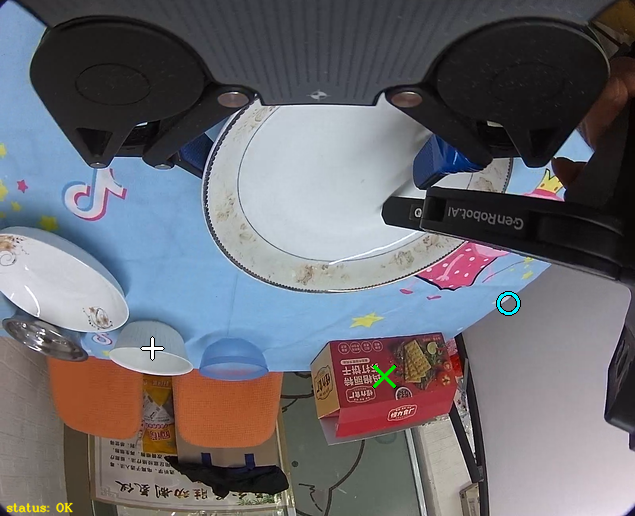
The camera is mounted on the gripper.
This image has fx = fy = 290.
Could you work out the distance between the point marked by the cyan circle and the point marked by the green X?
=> 431 mm
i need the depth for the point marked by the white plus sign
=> 287 mm
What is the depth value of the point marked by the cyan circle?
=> 631 mm
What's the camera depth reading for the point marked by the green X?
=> 436 mm
